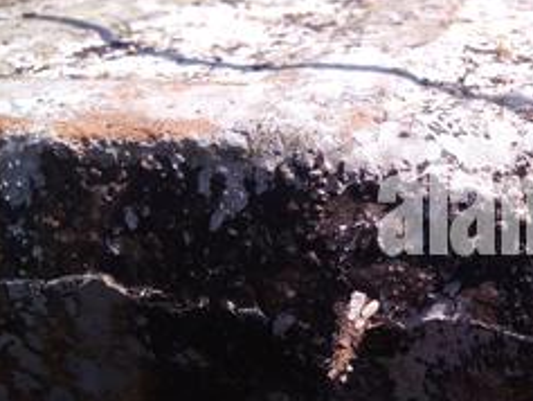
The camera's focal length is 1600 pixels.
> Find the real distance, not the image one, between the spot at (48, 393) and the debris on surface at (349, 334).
About 7.3 cm apart.
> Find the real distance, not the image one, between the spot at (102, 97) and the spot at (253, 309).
About 5.8 cm apart.
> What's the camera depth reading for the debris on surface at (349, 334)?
I'd estimate 33.8 cm.
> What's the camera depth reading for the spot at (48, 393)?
Depth: 35.7 cm.
